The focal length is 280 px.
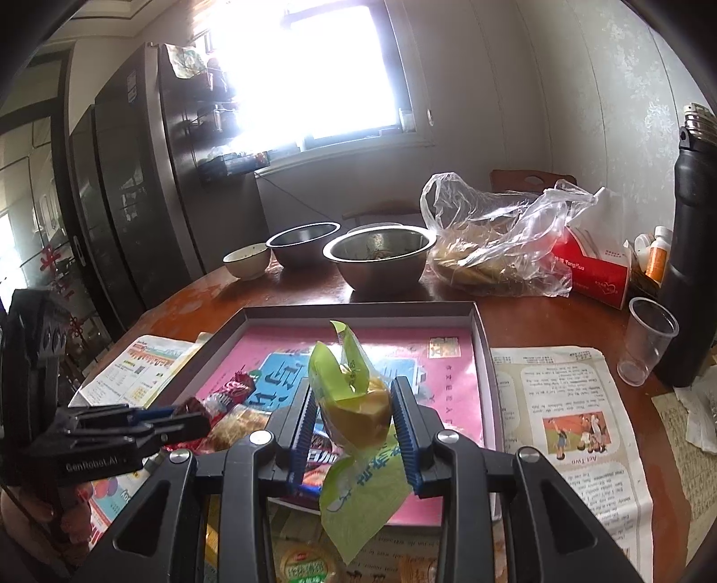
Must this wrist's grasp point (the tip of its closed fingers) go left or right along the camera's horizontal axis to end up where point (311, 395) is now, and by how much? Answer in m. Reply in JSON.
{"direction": "left", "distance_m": 0.019}

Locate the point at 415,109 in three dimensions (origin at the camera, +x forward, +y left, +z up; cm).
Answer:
(99.7, -27.8, 94.9)

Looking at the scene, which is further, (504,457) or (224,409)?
(224,409)

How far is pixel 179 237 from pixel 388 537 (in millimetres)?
1061

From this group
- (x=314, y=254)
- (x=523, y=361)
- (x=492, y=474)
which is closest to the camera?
(x=492, y=474)

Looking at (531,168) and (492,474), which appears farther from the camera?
(531,168)

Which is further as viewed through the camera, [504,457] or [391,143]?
[391,143]

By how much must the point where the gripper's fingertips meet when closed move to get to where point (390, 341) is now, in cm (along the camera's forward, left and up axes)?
(16.8, -3.7, 0.6)

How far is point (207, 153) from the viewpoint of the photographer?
0.875 meters

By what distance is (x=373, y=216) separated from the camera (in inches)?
50.85

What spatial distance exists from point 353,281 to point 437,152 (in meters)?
1.061

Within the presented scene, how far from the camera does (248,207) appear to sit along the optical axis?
1.236 metres

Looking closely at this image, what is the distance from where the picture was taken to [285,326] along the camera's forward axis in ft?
1.166

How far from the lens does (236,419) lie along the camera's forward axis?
0.193 metres

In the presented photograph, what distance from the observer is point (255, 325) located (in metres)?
0.368

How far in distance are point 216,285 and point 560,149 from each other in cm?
146.6

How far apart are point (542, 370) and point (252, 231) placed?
1364 millimetres

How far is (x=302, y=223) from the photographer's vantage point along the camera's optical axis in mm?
1398

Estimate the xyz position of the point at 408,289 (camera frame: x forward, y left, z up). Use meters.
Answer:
(0.402, -0.078, 0.037)

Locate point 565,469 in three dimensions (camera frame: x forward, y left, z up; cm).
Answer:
(13.6, -15.7, -11.6)

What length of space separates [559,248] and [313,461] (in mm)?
417

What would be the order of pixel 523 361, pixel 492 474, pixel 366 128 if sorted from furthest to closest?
pixel 366 128
pixel 523 361
pixel 492 474

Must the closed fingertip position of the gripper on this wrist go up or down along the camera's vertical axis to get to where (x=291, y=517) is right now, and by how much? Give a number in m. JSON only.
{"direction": "down", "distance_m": 0.108}

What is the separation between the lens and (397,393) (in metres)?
0.105

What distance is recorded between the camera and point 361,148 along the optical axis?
115.3 centimetres

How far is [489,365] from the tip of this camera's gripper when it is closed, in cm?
13.4

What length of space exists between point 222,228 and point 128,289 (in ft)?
2.025
